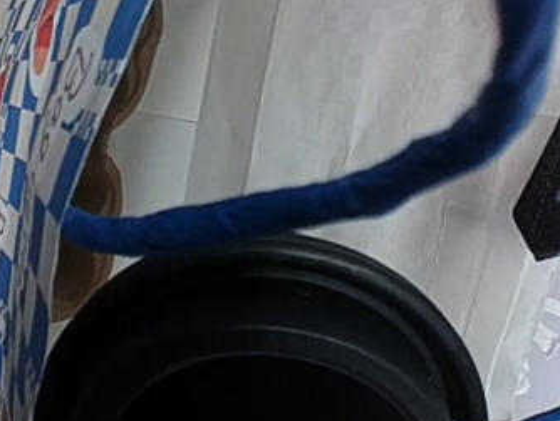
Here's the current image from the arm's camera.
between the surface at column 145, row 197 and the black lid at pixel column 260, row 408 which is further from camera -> The surface at column 145, row 197
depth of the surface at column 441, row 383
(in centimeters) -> 9.4cm
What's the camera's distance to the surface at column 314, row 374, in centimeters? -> 8.1cm
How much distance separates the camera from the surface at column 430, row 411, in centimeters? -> 8.2cm
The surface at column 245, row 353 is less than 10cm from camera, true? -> Yes
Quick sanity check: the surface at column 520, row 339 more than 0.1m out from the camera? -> Yes
